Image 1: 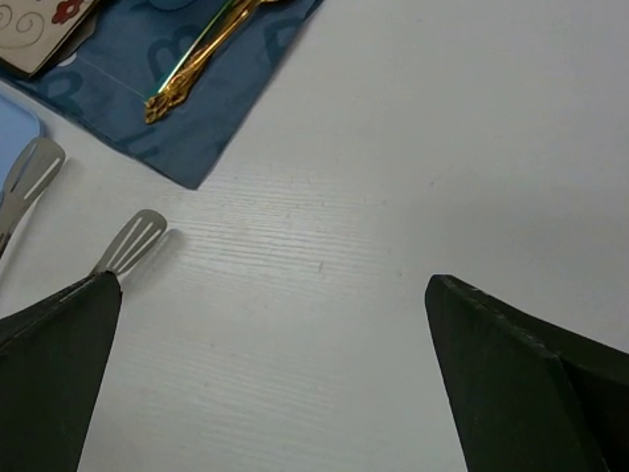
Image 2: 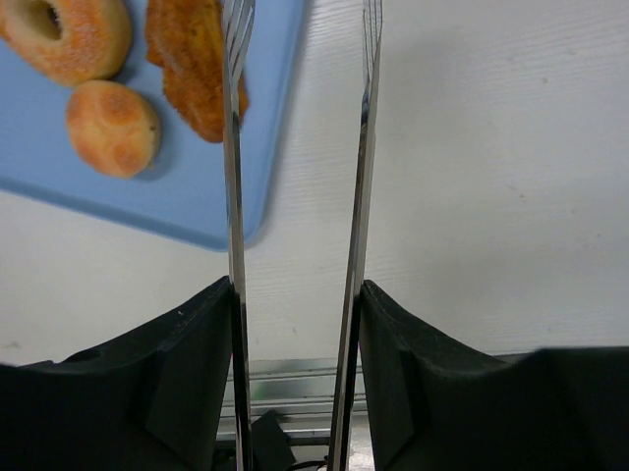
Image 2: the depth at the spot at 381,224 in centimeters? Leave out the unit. 28.1
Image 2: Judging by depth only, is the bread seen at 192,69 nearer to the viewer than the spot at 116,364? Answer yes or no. No
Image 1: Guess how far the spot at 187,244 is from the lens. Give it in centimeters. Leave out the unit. 39.2
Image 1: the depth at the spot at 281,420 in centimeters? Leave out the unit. 34.3
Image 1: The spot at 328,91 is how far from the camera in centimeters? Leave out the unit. 41.1
